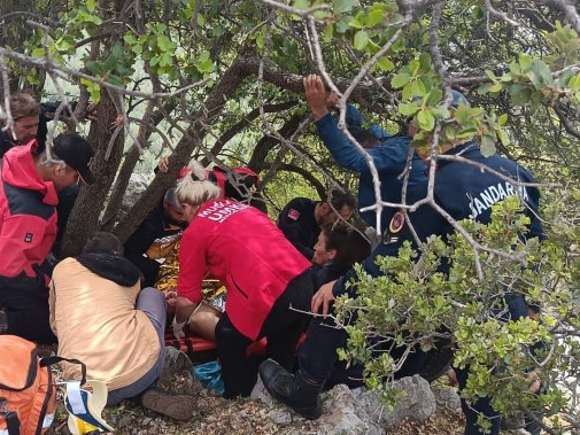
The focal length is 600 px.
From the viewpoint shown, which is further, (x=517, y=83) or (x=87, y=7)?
(x=87, y=7)

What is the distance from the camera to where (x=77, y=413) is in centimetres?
287

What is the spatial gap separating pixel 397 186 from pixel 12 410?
2.31 meters

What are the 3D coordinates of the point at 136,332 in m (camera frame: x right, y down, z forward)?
(-0.84, 0.63, 3.23)

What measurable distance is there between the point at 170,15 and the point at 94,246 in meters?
1.41

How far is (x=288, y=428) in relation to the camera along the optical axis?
137 inches

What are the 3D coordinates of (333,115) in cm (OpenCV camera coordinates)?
(24, -59, 358)

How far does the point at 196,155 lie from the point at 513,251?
2.26 meters

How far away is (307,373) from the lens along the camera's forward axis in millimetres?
3428

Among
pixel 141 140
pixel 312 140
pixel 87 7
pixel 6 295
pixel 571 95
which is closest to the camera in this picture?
pixel 571 95

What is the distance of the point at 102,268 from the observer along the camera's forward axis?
3359mm

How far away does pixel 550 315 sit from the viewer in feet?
7.81

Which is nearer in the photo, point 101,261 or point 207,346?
point 101,261

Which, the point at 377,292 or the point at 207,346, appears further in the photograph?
the point at 207,346

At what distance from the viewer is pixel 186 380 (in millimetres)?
3714

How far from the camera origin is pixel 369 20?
1859 mm

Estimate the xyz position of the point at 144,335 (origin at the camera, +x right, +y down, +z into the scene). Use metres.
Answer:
(-0.81, 0.66, 3.26)

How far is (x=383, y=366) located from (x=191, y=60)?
1.51 m

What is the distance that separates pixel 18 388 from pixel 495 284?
2.16m

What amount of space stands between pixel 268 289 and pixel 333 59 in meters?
1.39

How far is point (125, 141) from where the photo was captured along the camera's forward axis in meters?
4.19

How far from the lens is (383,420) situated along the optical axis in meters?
3.73

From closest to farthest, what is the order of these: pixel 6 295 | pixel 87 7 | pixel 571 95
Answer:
pixel 571 95 < pixel 87 7 < pixel 6 295
